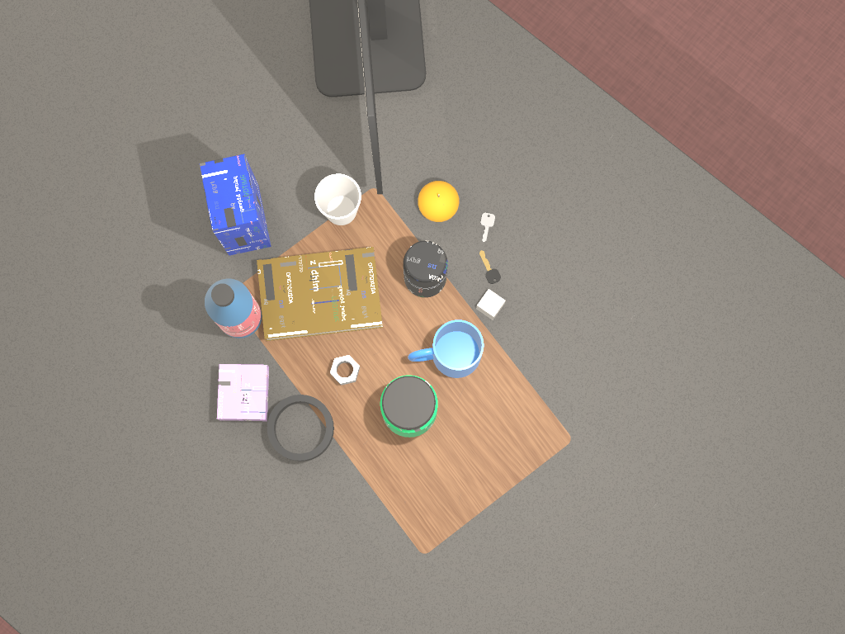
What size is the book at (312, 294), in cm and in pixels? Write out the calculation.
True size: about 17.3 cm
Edge pixels: (261, 300), (377, 287)
Apparent size = sqrt((377 - 261)^2 + (300 - 287)^2) = 117 px
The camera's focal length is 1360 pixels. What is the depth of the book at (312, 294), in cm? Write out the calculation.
Depth = focal length * true size / apparent size = 1360 * 17.3 / 117 = 201.1 cm
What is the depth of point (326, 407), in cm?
198.6
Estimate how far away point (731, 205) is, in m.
2.061
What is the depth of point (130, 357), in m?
2.023
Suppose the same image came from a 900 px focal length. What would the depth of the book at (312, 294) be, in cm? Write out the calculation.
Depth = focal length * true size / apparent size = 900 * 17.3 / 117 = 133.1 cm
